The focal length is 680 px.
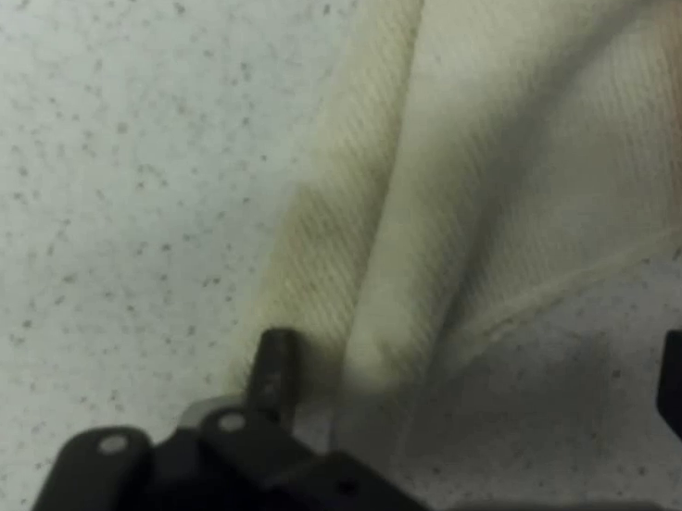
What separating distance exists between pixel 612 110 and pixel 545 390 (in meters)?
0.079

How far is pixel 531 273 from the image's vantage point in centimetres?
15.3

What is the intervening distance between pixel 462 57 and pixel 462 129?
1.3cm

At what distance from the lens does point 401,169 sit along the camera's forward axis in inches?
5.49

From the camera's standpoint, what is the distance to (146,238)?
158mm

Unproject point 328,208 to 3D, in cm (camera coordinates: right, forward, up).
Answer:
(-0.3, 14.9, 1.0)

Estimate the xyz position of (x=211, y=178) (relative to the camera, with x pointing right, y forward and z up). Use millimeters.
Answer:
(-30, 156, 18)

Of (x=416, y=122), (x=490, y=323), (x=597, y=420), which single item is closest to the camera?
(x=416, y=122)

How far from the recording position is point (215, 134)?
0.153 m

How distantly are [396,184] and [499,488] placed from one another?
10.2cm

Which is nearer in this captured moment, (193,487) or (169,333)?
(193,487)

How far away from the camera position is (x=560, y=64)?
13.0 centimetres

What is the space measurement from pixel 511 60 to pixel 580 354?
0.090m

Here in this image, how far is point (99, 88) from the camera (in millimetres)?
147

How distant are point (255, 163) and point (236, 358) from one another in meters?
0.048

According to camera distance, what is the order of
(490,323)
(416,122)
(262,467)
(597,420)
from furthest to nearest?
1. (597,420)
2. (490,323)
3. (416,122)
4. (262,467)

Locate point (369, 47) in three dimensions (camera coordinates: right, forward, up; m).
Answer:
(0.006, 0.146, 0.045)

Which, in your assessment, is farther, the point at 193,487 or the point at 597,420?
the point at 597,420

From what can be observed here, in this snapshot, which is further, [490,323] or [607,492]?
[607,492]

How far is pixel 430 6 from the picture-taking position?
0.134 m

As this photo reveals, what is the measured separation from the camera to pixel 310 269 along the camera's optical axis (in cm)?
15.2

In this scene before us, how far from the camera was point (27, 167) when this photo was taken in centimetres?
15.0

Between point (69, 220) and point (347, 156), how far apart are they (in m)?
0.065
